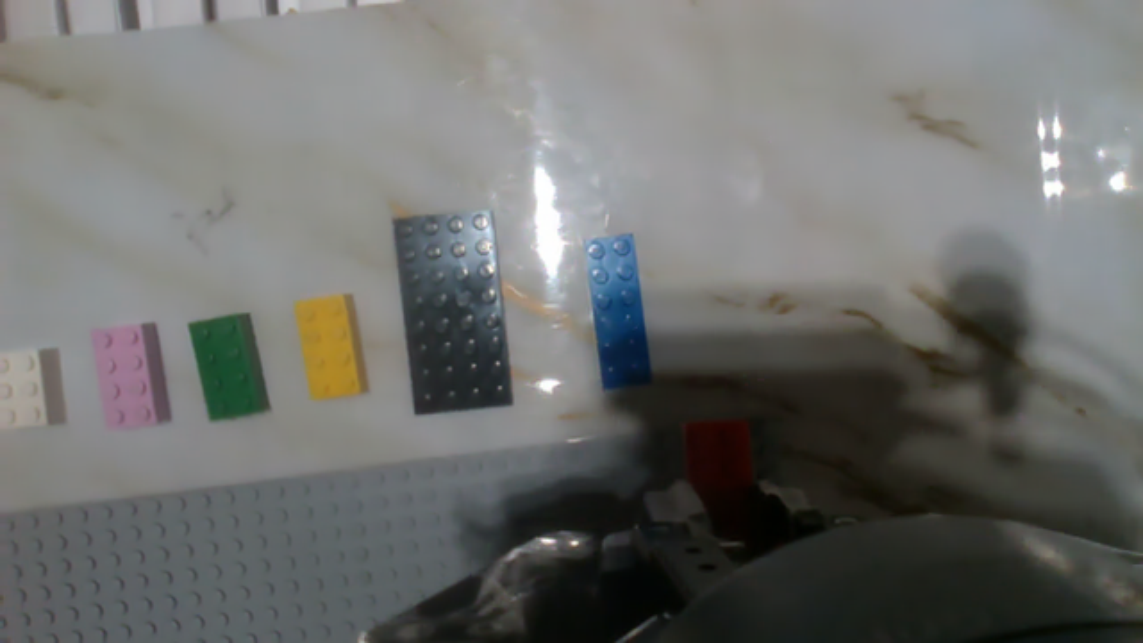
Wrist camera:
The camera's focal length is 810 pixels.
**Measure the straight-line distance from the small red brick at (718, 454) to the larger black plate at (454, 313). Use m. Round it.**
Close to 0.10 m.

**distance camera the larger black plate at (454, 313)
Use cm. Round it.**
Roughly 26 cm.

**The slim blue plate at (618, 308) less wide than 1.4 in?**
Yes.

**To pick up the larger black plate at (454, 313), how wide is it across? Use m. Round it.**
roughly 0.03 m

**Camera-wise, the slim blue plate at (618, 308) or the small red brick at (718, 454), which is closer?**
The nearer one is the small red brick.

